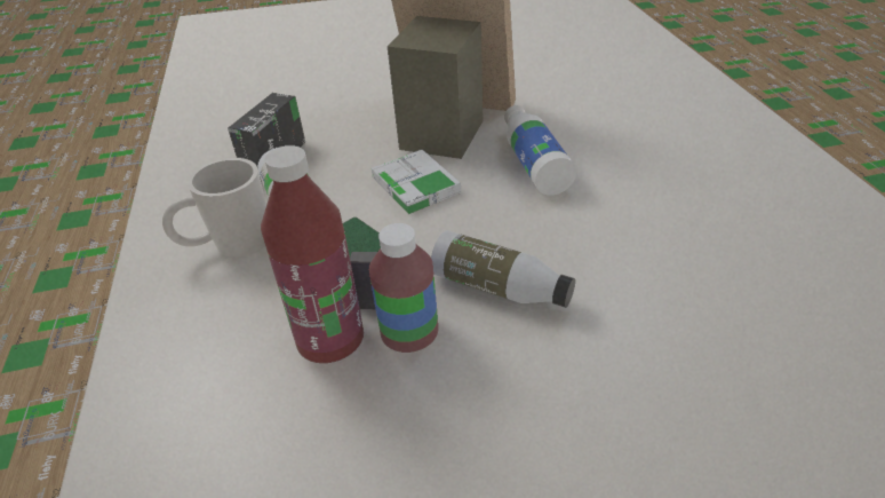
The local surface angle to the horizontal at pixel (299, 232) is 65°.
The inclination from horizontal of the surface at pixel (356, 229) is 0°.
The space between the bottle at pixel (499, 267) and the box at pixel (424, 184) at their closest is 93 millimetres.
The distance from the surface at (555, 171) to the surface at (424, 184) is 158 millimetres.
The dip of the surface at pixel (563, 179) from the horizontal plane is 90°.
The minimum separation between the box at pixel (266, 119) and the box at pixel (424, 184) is 127 millimetres.
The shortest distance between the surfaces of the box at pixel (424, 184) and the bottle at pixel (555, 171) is 82 millimetres.
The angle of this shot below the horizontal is 41°.
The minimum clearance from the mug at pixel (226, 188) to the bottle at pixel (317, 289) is 125 millimetres.
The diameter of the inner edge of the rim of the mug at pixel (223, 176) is 61 millimetres.
